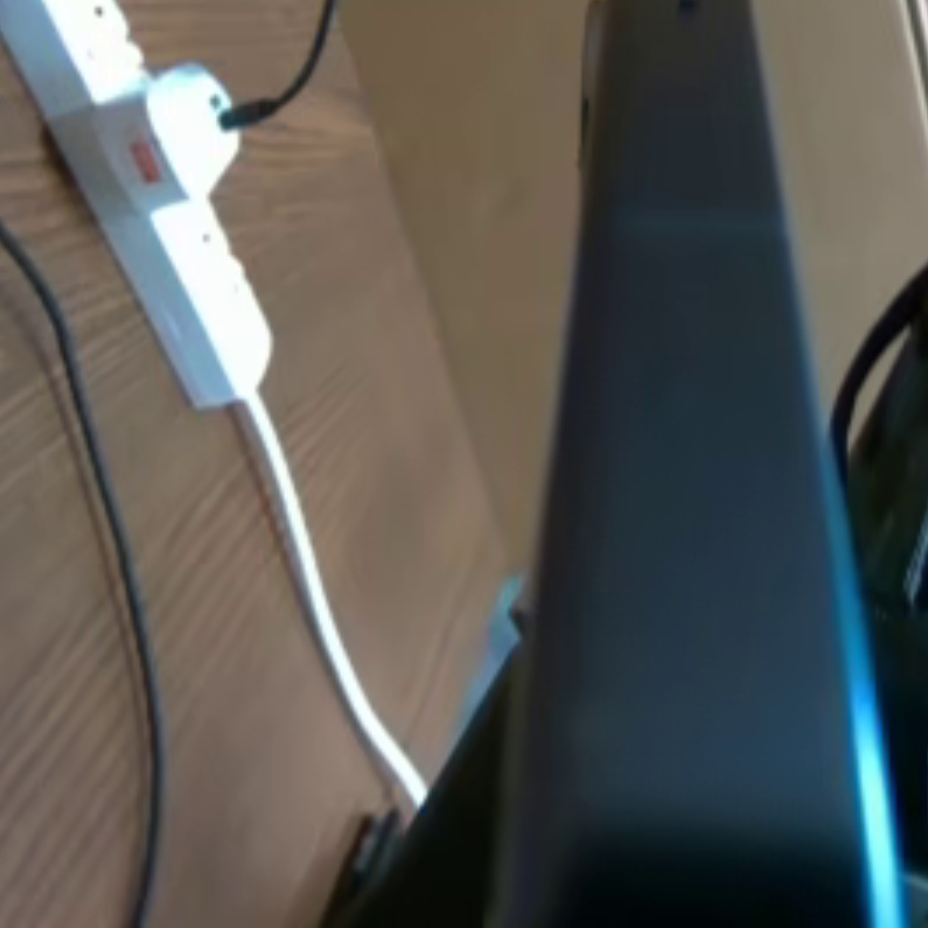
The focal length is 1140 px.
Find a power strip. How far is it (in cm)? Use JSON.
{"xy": [148, 145], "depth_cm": 44.8}
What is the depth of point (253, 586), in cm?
53.4
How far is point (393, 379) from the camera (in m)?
0.808
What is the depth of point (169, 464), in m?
0.491
